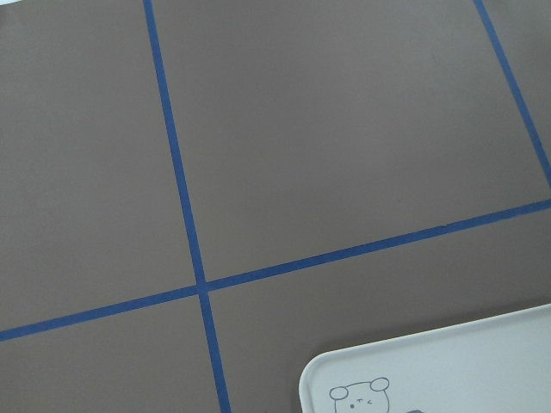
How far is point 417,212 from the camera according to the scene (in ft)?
1.426

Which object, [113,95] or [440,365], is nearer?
[440,365]

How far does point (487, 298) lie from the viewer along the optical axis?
1.356 feet

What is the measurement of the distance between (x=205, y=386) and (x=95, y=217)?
213mm

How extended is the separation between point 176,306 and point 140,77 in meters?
0.269

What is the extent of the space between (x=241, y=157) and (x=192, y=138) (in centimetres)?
6.1

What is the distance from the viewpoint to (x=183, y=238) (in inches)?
16.92

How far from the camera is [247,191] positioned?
44.1cm

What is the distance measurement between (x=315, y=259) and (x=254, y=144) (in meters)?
0.146

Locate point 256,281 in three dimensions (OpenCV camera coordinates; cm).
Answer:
(-2.0, 7.7, 41.9)

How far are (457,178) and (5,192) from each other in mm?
501

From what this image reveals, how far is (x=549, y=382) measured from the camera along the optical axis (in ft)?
1.284

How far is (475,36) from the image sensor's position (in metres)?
0.483

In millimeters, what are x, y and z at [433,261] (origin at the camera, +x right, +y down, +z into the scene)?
(166, 55, 423)

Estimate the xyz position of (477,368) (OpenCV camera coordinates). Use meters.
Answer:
(0.200, 0.159, 0.396)

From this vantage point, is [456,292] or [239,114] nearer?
[456,292]

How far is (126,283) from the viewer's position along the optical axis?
42.0 centimetres

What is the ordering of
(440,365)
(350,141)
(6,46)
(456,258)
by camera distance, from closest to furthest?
(440,365)
(456,258)
(350,141)
(6,46)

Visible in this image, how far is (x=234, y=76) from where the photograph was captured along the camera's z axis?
0.472 meters

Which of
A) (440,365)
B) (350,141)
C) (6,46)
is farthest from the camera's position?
(6,46)

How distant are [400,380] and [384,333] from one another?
4.7 cm

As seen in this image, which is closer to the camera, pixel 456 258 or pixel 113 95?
pixel 456 258

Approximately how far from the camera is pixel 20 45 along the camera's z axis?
0.483 metres
